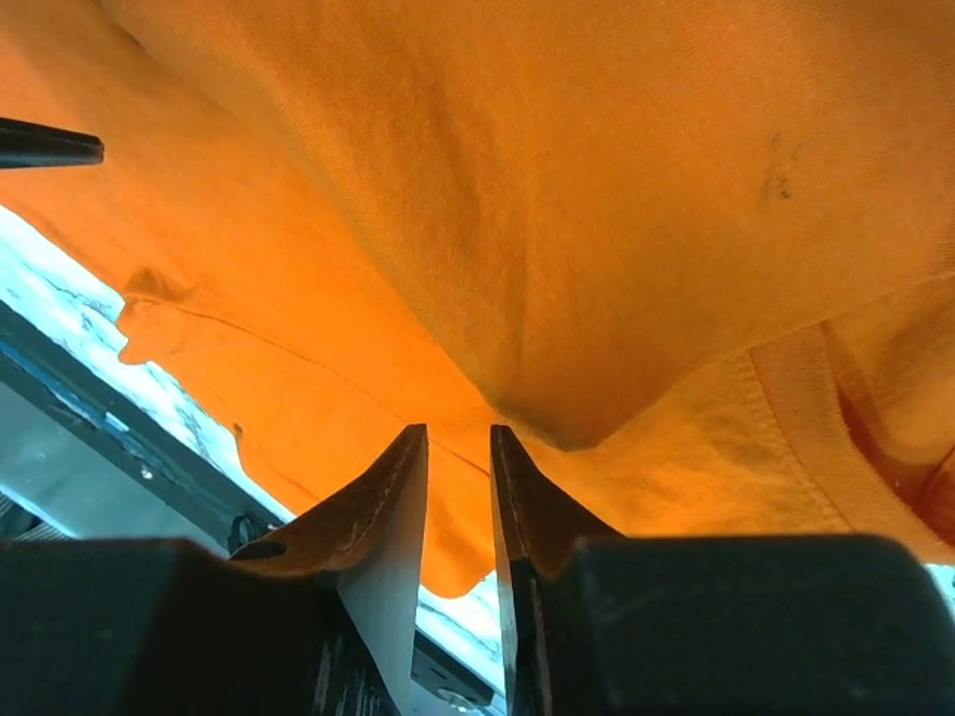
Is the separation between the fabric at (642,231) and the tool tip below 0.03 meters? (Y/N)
N
